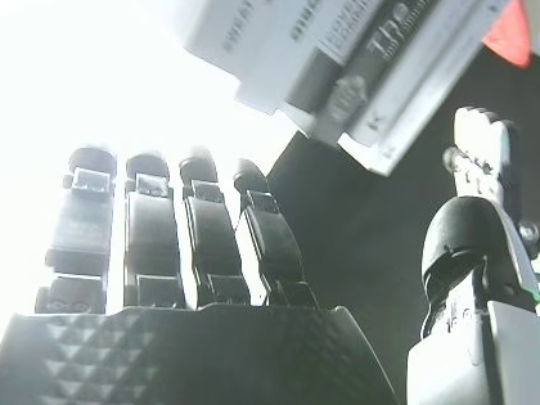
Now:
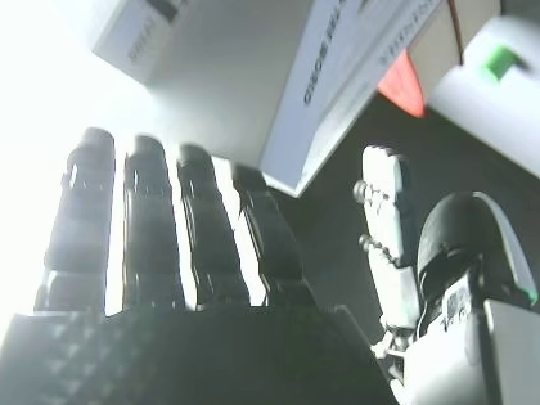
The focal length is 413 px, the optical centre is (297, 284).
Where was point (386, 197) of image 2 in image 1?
[487, 168]
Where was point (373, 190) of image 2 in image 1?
[466, 158]
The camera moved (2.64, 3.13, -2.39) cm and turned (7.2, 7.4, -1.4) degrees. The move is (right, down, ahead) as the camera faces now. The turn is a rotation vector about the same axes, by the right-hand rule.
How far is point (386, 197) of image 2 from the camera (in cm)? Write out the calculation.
In image 1: (487, 168)
Lens distortion: small
With the camera's turn undone = (487, 168) rotated by (-7.2, -7.4, 1.4) degrees = (424, 230)
Parallax in x = 424 - 386 = 38 px
Pixels from centre = 424 - 297 = 127 px
Depth = (focal length * move right - pixels from centre * move ahead) / parallax = (413 * 2.64 - 127 * (-2.39)) / 38 = (1090.32 - (-303.53)) / 38 = 1393.85 / 38 = 36.7 cm
